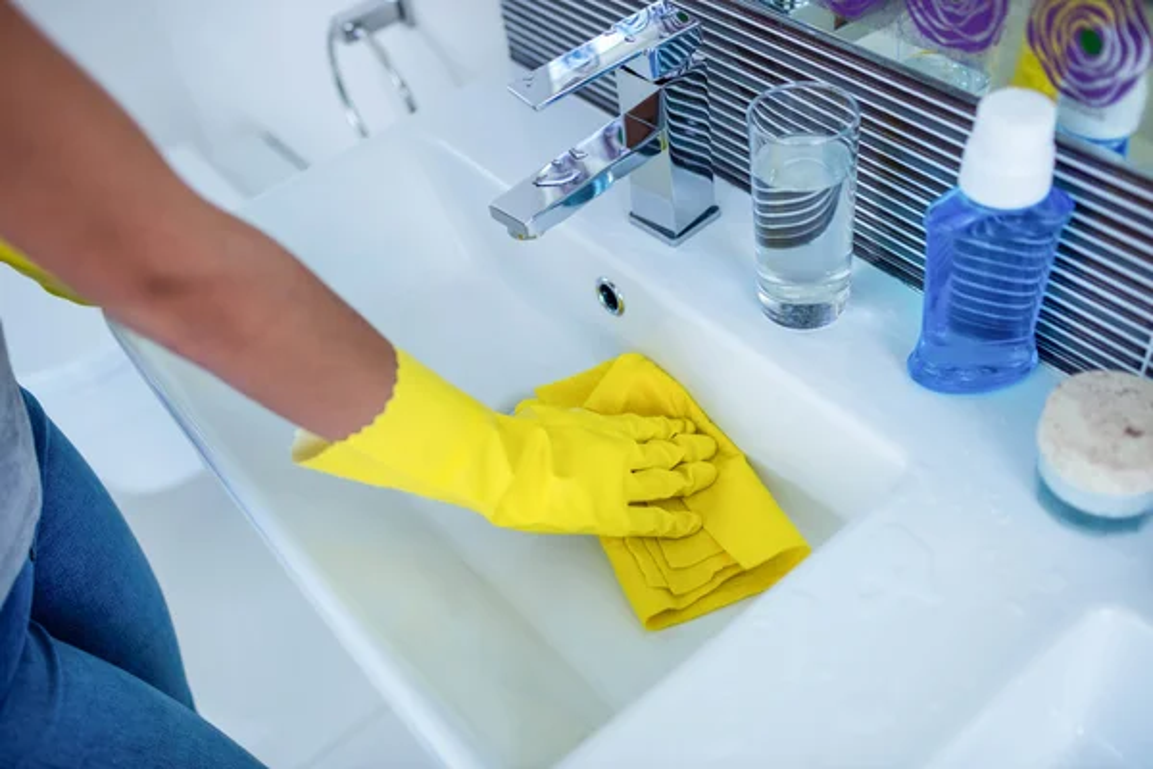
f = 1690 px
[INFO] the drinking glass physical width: 0.060 m
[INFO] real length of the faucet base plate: 0.058 m
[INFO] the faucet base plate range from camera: 1.082 m
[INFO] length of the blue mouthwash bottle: 0.164 m
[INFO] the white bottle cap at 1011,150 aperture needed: 0.044 m
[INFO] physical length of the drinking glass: 0.143 m
